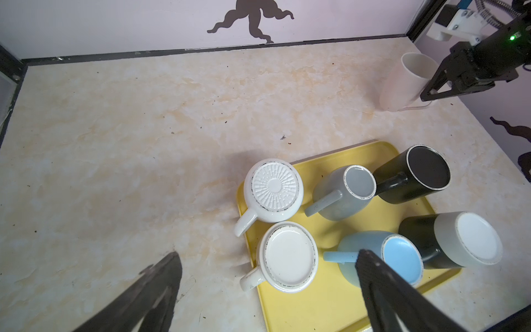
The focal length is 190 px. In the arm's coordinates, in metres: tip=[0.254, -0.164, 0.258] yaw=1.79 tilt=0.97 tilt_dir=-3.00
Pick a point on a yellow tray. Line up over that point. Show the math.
Yellow tray: at (327, 308)
Where the gripper would land: (251, 265)
Error right in the image ~ 0.124 m
Error up in the image ~ -0.057 m
Image right, in the arm's axes = (cos(yaw), sin(yaw)) = (cos(1.79), sin(1.79)) = (-0.217, 0.976)
Image up, in the arm's axes = (-sin(yaw), cos(yaw)) = (-0.976, -0.217)
Move = error right * image right + error up * image up = 0.124 * (-0.217, 0.976) + (-0.057) * (-0.976, -0.217) = (0.029, 0.133) m
Goal = tip + move = (0.254, -0.164) + (0.029, 0.133) = (0.283, -0.031) m
Distance to move = sqrt(0.029**2 + 0.133**2) = 0.136 m
Already lined up (within 0.02 m)? 0.136 >= 0.02, so no
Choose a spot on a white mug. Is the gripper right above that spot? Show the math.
White mug: at (412, 74)
Where the gripper would land: (251, 265)
Error right in the image ~ 0.298 m
Error up in the image ~ 0.310 m
Image right, in the arm's axes = (cos(yaw), sin(yaw)) = (cos(1.79), sin(1.79)) = (-0.217, 0.976)
Image up, in the arm's axes = (-sin(yaw), cos(yaw)) = (-0.976, -0.217)
Move = error right * image right + error up * image up = 0.298 * (-0.217, 0.976) + 0.310 * (-0.976, -0.217) = (-0.367, 0.224) m
Goal = tip + move = (0.254, -0.164) + (-0.367, 0.224) = (-0.113, 0.060) m
Distance to move = sqrt((-0.367)**2 + 0.224**2) = 0.430 m
Lined up (within 0.02 m)? 0.430 >= 0.02, so no
